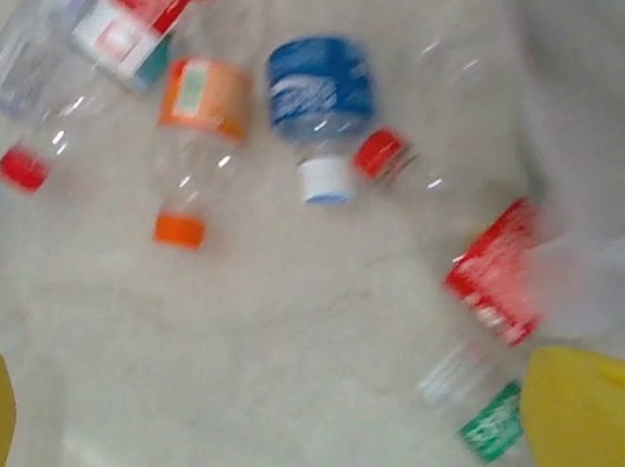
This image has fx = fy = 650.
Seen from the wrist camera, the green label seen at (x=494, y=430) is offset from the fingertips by 4.3 in right.
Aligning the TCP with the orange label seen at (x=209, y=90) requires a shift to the left.
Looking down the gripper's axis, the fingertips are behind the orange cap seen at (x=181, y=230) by 10.0 in.
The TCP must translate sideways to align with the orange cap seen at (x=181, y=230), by 1.8 in left.
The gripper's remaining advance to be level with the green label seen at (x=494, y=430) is 5.5 in.
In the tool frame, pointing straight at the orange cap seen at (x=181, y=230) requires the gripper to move down.
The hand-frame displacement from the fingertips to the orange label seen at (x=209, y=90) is 1.2 in left, 2.7 in down and 11.4 in forward.
